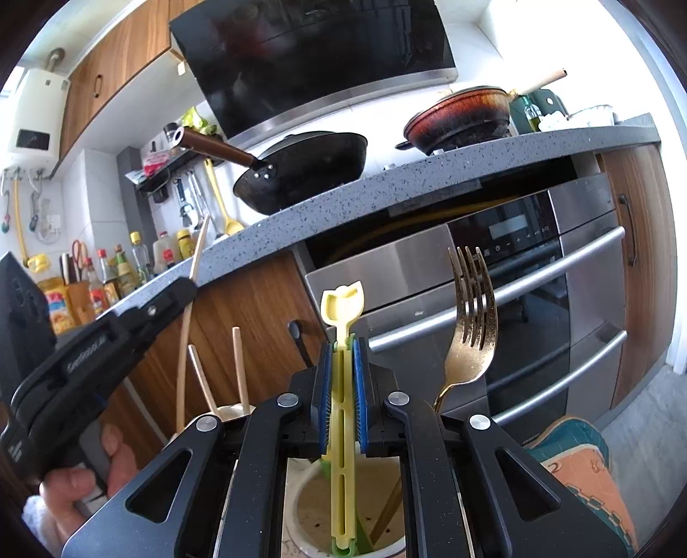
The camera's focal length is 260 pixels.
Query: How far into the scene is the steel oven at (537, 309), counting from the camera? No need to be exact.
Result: around 33 centimeters
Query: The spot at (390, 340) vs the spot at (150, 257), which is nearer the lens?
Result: the spot at (390, 340)
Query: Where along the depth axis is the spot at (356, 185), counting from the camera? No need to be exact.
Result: around 29 centimeters
